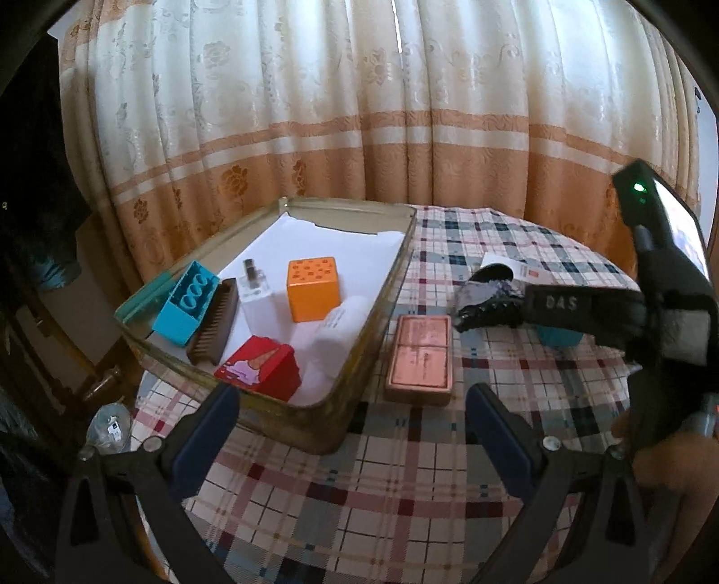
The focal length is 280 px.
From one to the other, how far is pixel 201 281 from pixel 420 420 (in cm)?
20.6

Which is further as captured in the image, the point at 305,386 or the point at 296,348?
the point at 296,348

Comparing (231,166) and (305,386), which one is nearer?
(305,386)

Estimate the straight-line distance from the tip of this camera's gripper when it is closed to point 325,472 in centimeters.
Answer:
5.7

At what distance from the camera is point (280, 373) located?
0.15m

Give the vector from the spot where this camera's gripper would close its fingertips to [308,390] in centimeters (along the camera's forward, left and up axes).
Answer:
(3.9, 2.7, -1.8)

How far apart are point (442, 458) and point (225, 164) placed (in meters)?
0.67

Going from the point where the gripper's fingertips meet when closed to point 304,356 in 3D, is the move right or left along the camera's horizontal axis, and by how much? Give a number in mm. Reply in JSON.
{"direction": "left", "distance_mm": 34}

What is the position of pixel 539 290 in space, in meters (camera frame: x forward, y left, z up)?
(0.129, -0.106, 0.010)

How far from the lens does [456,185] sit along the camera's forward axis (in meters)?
0.45

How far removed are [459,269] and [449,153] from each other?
0.27 meters

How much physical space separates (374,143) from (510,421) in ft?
1.72

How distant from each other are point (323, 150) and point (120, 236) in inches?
31.18

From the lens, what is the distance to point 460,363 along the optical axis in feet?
0.62

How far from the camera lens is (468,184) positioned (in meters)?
0.45

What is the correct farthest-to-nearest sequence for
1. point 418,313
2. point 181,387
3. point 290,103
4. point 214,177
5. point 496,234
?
point 214,177 → point 290,103 → point 496,234 → point 418,313 → point 181,387

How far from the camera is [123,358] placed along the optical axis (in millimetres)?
983

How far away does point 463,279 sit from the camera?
0.896ft

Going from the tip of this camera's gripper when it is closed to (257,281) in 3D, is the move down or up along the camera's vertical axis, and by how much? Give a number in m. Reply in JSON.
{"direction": "up", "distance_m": 0.052}

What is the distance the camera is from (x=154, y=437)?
0.203 ft

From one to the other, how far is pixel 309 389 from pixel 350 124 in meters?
0.47

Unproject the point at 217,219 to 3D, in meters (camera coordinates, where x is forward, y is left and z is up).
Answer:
(0.601, 0.334, 0.219)

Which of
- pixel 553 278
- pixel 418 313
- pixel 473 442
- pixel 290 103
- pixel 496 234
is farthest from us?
pixel 290 103

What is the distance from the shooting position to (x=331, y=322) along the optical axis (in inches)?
6.45

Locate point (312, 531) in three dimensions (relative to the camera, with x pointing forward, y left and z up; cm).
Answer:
(10.1, 1.9, -11.0)

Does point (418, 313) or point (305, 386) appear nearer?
point (305, 386)

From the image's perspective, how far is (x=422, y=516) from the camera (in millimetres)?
105
